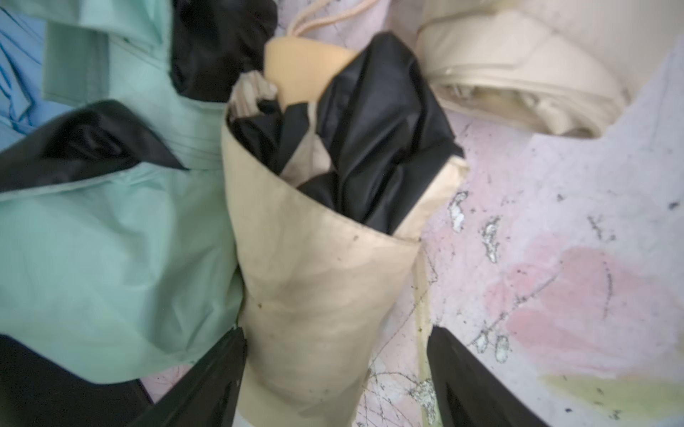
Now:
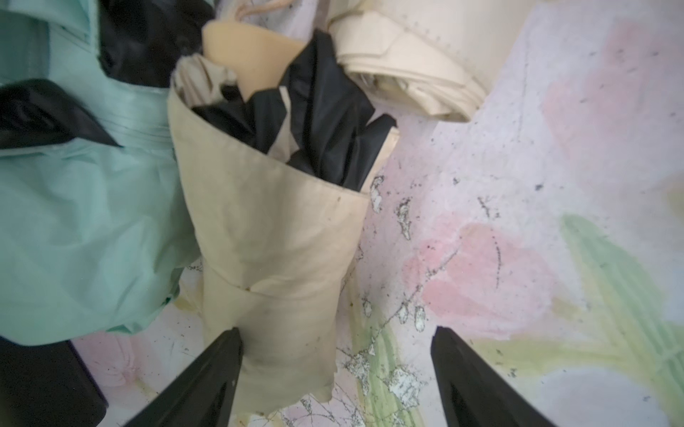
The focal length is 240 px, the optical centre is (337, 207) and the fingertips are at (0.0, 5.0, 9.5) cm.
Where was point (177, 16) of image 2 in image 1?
[246, 19]
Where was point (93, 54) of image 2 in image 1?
[163, 70]
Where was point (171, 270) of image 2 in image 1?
[239, 304]
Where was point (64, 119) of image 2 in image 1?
[131, 143]
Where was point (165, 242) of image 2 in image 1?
[233, 271]
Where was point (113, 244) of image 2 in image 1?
[185, 277]
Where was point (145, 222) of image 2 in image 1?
[216, 250]
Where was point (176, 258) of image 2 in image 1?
[241, 290]
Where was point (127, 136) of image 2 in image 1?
[193, 157]
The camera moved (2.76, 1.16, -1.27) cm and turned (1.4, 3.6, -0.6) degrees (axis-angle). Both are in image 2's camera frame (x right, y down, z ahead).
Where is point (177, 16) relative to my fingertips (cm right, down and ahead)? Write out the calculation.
Same point in image 1: (246, 19)
Lens distortion: small
Corrected for the turn = (246, 19) rotated by (-1.4, -3.6, 0.6) degrees = (232, 23)
Disparity in x = 232 - 177 = 55 px
Pixels from centre = 232 - 337 = -105 px
Depth = (focal length × move right - pixels from centre × move ahead) / disparity = (240 × 2.76 - (-105) × (-1.27)) / 55 = (662.4 - 133.35) / 55 = 529.05 / 55 = 9.6 cm
Right of the camera ≈ -6.4 cm
Down from the camera ≈ -7.2 cm
Offset = (right, down, depth) - fingertips = (-6.4, -7.2, 9.6) - (0.0, 5.0, 9.5) = (-6.4, -12.2, 0.1) cm
Between the fingers? no
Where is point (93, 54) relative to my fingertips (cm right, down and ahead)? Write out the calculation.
Same point in image 1: (163, 70)
Lens distortion: small
Corrected for the turn = (163, 70) rotated by (-1.4, -3.6, 0.6) degrees = (143, 69)
Disparity in x = 143 - 93 = 50 px
Pixels from centre = 143 - 337 = -194 px
Depth = (focal length × move right - pixels from centre × move ahead) / disparity = (240 × 2.76 - (-194) × (-1.27)) / 50 = (662.4 - 246.38) / 50 = 416.02 / 50 = 8.3 cm
Right of the camera ≈ -8.5 cm
Down from the camera ≈ -5.0 cm
Offset = (right, down, depth) - fingertips = (-8.5, -5.0, 8.3) - (0.0, 5.0, 9.5) = (-8.5, -10.0, -1.2) cm
Between the fingers? no
